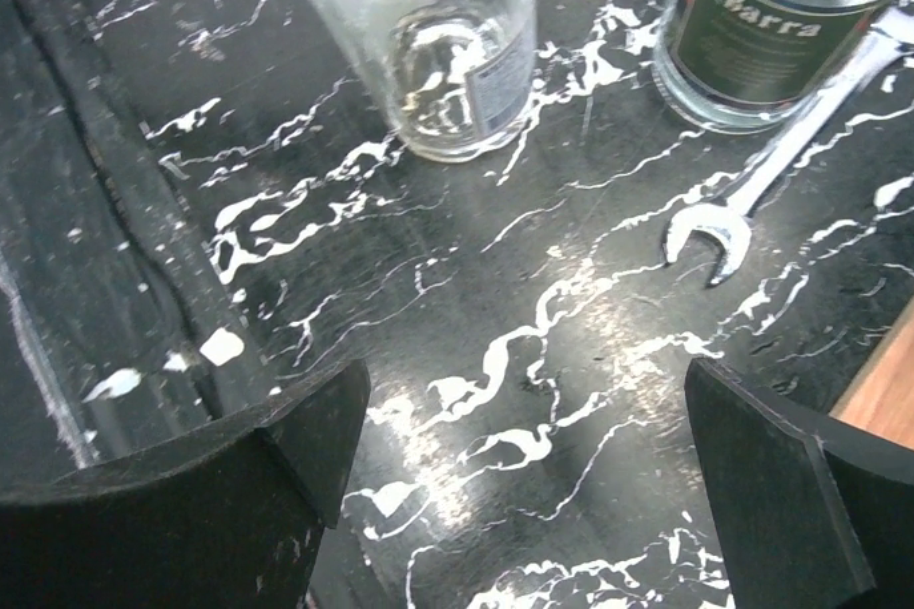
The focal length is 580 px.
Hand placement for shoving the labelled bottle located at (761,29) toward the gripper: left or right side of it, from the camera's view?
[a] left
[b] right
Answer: [b] right
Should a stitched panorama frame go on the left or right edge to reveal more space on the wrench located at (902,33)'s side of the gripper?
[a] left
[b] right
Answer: [b] right
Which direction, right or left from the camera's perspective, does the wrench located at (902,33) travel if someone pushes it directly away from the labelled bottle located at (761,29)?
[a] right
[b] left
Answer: [a] right
